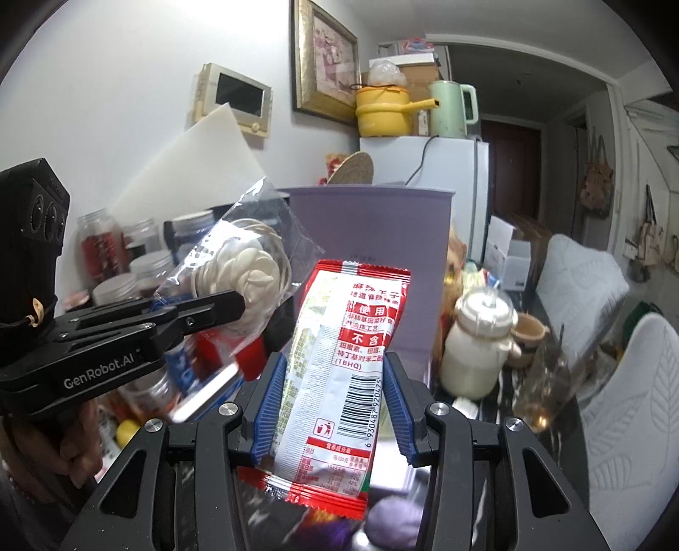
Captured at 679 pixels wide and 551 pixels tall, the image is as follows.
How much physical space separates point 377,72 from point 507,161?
311.5cm

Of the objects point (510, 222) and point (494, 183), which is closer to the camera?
point (510, 222)

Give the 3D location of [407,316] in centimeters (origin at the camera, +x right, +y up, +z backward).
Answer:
(10.3, -3.8, -35.8)

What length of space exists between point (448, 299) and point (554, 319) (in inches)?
17.88

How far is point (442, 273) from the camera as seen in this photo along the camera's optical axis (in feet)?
1.053

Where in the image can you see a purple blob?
[393, 528]

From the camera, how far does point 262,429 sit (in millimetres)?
74

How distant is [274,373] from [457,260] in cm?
29.2

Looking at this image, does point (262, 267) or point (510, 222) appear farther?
point (510, 222)

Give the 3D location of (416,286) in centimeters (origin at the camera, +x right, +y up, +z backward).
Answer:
(11.1, 0.4, -33.9)

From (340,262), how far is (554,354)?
1.789 feet

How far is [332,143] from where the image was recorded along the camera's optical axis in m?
0.903

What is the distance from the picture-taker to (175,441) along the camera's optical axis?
61 mm

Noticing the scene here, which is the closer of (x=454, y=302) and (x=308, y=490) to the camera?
(x=308, y=490)

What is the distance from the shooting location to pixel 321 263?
0.161 metres

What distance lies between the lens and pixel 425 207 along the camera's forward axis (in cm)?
29.9

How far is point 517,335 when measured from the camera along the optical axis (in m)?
0.356

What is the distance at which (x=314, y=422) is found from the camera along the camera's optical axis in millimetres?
99

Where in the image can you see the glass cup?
(545,382)
